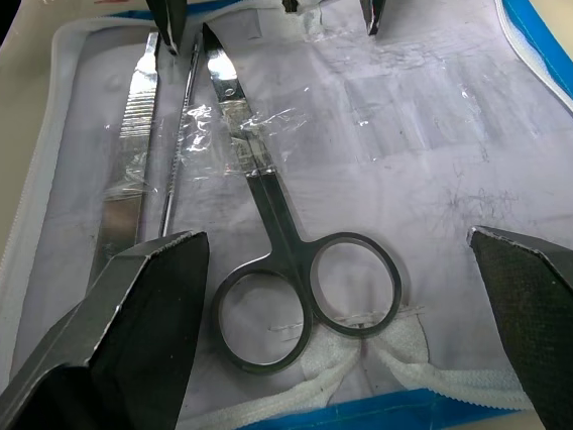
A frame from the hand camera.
Q: does the spot at pixel x=474, y=338 sit further than 0.11 m away from the lens
Yes or no?
A: no
Q: How far is the spot at pixel x=139, y=72 located from the spot at pixel x=104, y=22? Measure in m.
A: 0.040 m
Q: How far from the spot at pixel x=524, y=0 is the spot at pixel x=524, y=156? Measure in m.
A: 0.078 m
Q: How far away does the spot at pixel x=139, y=72 sit from the point where this was shot? Measure in m.
A: 0.147 m
Q: Determine whether the spot at pixel x=104, y=22 is positioned at a distance of less than 0.31 m from the camera. Yes or no?
A: yes
